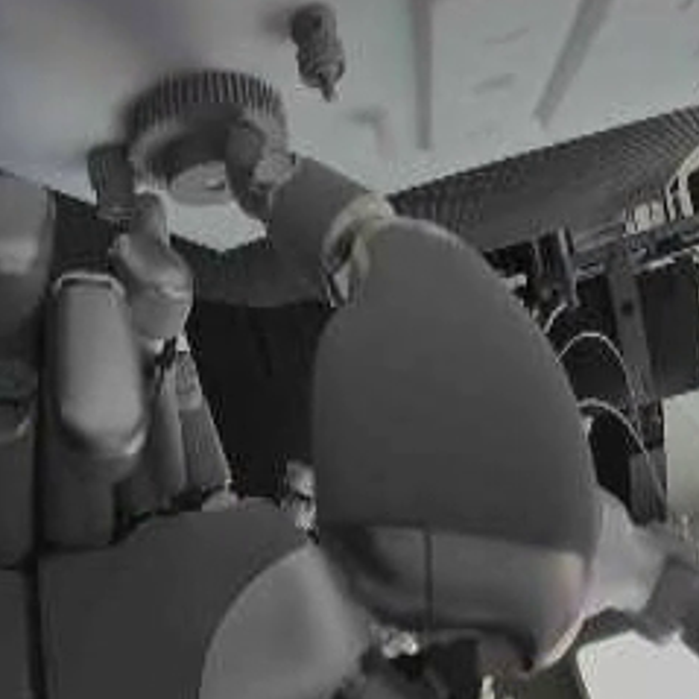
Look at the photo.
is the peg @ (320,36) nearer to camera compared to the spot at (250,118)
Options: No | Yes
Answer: Yes
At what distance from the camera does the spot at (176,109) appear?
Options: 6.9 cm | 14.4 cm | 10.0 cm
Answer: 10.0 cm
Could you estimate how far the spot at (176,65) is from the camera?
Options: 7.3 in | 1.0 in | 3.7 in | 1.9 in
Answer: 3.7 in
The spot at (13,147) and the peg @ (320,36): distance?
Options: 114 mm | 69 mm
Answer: 114 mm
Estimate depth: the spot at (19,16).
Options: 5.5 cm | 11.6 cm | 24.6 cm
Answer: 5.5 cm
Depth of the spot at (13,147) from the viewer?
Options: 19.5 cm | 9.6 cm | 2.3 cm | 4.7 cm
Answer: 9.6 cm
